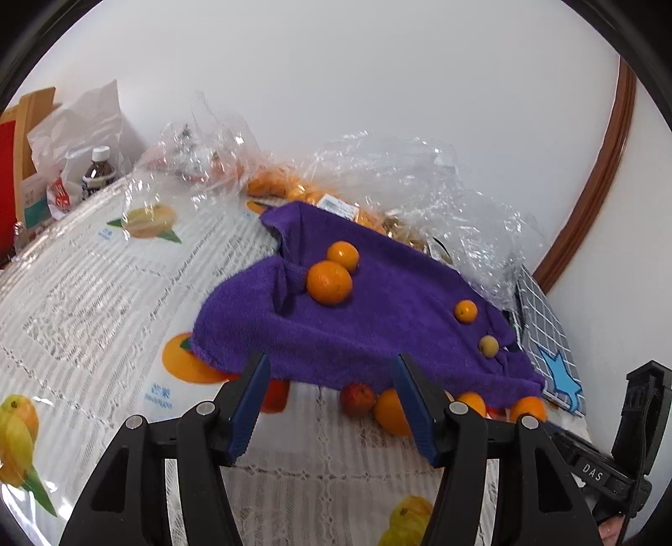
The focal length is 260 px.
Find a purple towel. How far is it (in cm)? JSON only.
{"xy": [357, 319], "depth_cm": 23.3}
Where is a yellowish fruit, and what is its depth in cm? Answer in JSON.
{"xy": [488, 347], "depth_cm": 27.3}
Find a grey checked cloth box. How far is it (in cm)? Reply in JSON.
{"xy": [546, 332], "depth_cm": 39.1}
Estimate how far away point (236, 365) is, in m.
0.14
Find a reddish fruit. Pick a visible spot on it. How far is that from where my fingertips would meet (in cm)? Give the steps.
Where the fingertips would meet: at (331, 359), depth: about 13.1 cm
Reddish fruit: at (357, 399), depth: about 15.3 cm
Forward = object depth - fingertip depth = 15.3 - 13.1 = 2.2 cm
Right of the fingertips: about 1.6 cm
Down from the fingertips: about 3.3 cm
Distance = sqrt(forward^2 + right^2 + down^2) = sqrt(2.2^2 + 1.6^2 + 3.3^2) = 4.3 cm
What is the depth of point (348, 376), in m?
0.17
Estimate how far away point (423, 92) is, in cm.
35.0
